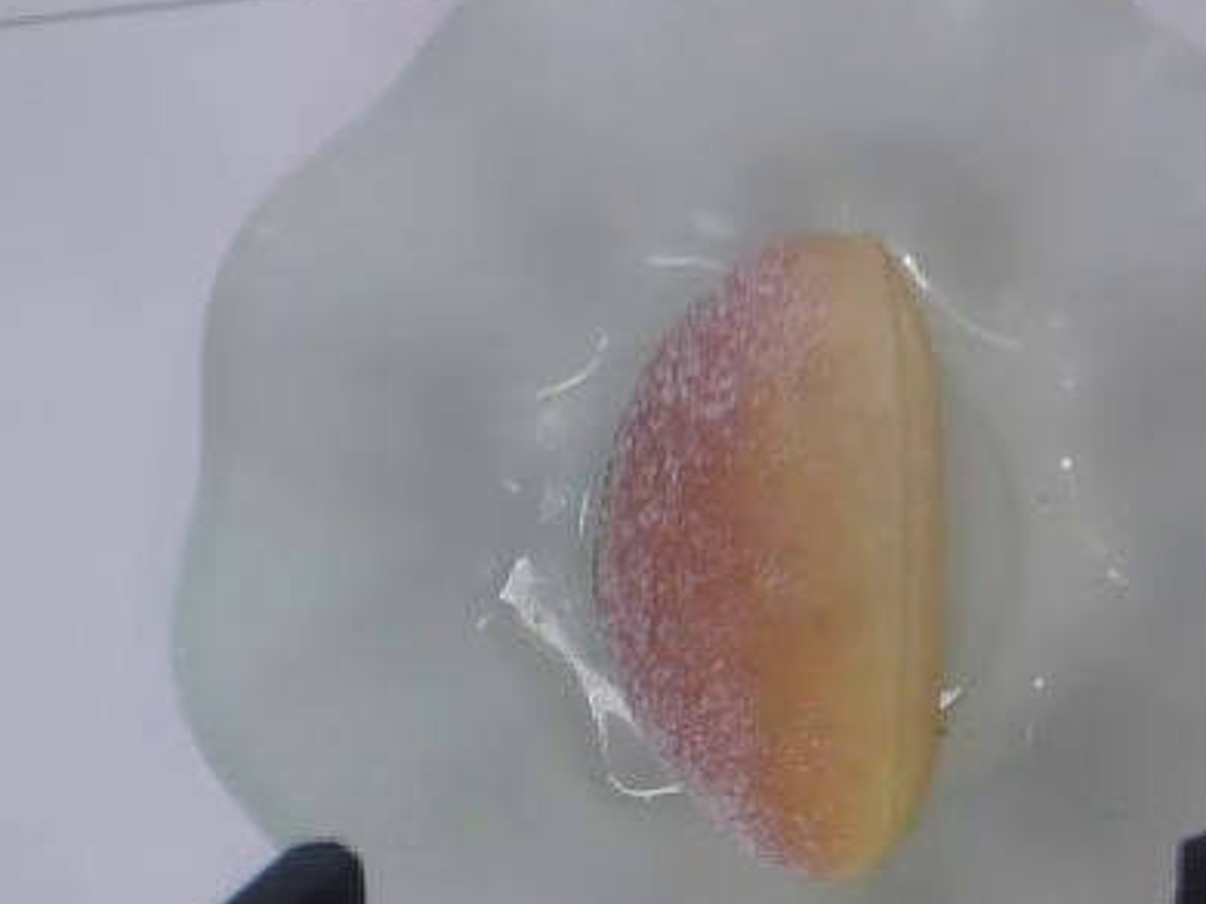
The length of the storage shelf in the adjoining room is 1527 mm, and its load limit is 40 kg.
Figure out the length of the object at pixel [781, 593]. 4.3 inches
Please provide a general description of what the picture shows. The picture shows a red and yellow item, resembling half of a fruit, in a pale translucent dish with a wavy edge on a whitish surface, with dark gripper tips at the lower edge.
Report the depth value at the object at pixel [781, 593]. 10.0 inches
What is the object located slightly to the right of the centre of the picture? It is a rounded, half-fruit-shaped item that is reddish on its left side and yellow on its right side.
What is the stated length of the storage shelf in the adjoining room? 1527 mm
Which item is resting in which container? The red and yellow item is resting in the pale, wavy-edged dish.
I'm wondering whether the object at pixel [781, 593] is less wide than 1 inch. Answer yes or no. no
